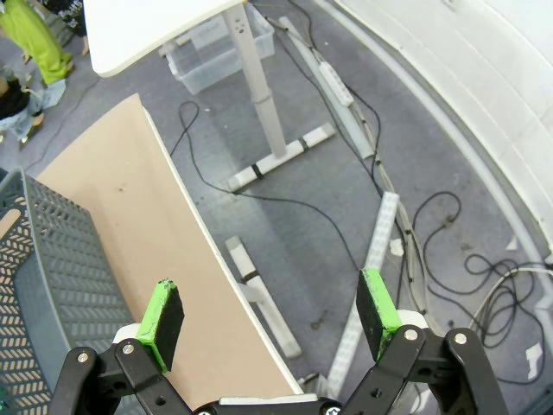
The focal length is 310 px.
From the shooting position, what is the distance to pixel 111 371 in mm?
83

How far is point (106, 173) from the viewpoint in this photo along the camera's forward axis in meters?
0.382

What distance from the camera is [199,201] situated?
133.8cm

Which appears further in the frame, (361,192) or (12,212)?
(361,192)

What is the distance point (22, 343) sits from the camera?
317 millimetres

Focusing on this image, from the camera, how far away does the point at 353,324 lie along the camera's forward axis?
107.7cm

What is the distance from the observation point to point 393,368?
76mm

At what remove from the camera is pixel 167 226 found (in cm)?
34.5

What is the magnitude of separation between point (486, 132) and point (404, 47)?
0.548 metres

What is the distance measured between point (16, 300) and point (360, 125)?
1.329 metres

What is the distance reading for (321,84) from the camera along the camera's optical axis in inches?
55.07

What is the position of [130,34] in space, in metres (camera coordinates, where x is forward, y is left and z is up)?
(0.472, 0.274, 0.337)

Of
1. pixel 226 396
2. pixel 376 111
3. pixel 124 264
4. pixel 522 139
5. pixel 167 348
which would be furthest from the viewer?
pixel 376 111

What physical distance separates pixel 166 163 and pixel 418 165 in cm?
113.3

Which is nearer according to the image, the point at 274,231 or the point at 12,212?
the point at 12,212

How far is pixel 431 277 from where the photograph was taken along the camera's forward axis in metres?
1.098

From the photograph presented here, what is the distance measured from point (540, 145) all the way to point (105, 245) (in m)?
1.251

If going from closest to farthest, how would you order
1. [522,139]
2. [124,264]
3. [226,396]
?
1. [226,396]
2. [124,264]
3. [522,139]

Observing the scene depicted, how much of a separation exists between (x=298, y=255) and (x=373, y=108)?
73.7 cm

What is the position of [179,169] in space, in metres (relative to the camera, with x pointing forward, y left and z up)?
(1.399, 0.452, 0.215)

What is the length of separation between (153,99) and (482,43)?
5.155 ft

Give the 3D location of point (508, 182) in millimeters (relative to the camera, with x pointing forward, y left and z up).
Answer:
(1061, -962, 136)

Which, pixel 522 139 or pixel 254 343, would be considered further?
pixel 522 139
